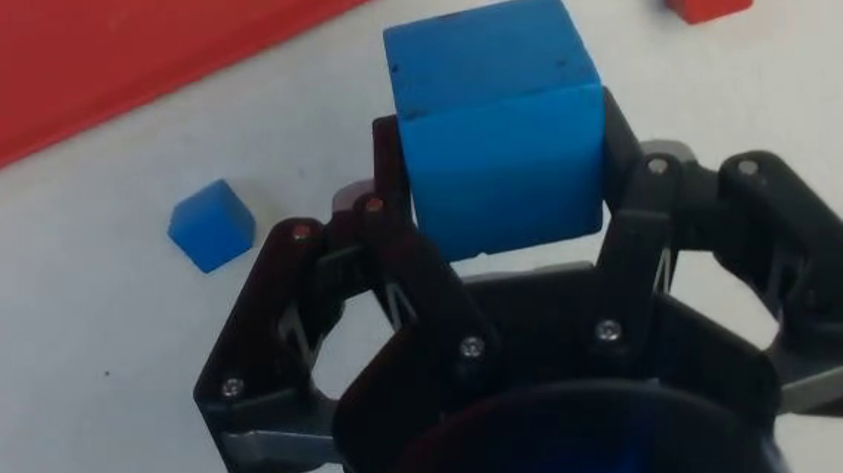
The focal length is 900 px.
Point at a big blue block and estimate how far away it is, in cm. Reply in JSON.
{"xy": [527, 154], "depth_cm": 19.9}
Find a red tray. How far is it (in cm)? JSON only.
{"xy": [52, 9], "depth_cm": 39.8}
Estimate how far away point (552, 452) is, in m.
0.113
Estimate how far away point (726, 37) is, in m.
0.419
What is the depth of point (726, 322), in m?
0.504
